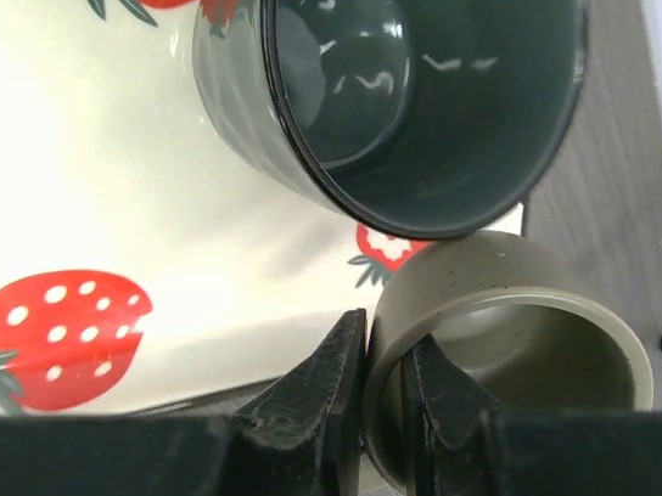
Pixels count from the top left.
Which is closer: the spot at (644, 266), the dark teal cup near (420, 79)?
dark teal cup near (420, 79)
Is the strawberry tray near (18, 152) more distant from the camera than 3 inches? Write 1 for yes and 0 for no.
1
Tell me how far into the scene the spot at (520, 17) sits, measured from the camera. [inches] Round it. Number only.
6
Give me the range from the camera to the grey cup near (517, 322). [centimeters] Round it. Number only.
15
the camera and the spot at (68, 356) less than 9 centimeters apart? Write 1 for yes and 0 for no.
0
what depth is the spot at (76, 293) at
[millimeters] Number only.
181
